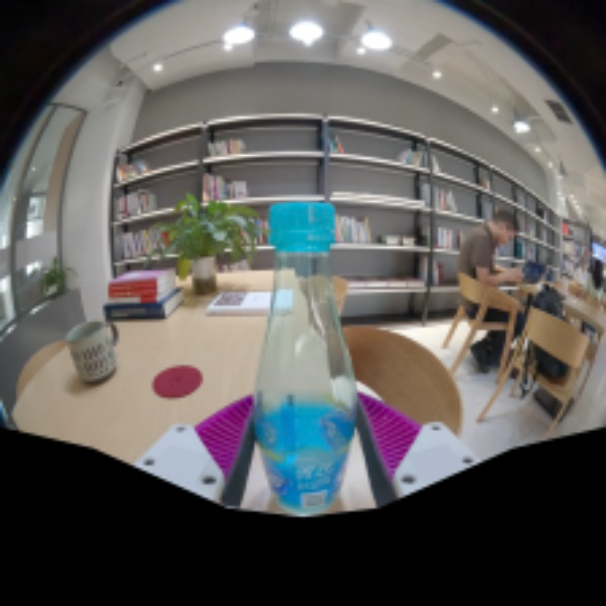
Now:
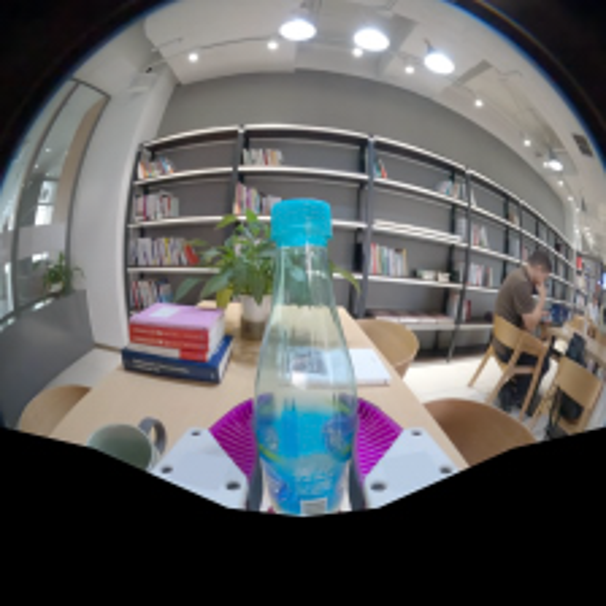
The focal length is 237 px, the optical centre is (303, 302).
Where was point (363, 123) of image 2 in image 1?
[321, 105]
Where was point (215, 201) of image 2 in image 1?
[186, 192]
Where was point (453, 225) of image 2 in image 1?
[417, 192]
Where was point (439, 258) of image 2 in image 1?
[405, 224]
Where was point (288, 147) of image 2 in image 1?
[249, 135]
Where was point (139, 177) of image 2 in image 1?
[118, 179]
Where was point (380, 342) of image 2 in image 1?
hidden
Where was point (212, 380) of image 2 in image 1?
[160, 315]
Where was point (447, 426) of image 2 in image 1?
[357, 353]
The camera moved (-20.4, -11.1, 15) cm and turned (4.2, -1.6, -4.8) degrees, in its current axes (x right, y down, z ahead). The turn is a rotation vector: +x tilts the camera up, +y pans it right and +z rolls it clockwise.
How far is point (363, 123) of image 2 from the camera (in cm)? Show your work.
In image 1: (321, 105)
Lens distortion: too large to triangulate
Depth by eye ≈ 181.4 cm
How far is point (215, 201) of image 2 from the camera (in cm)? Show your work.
In image 1: (186, 192)
Lens distortion: too large to triangulate
Depth by eye ≈ 192.1 cm
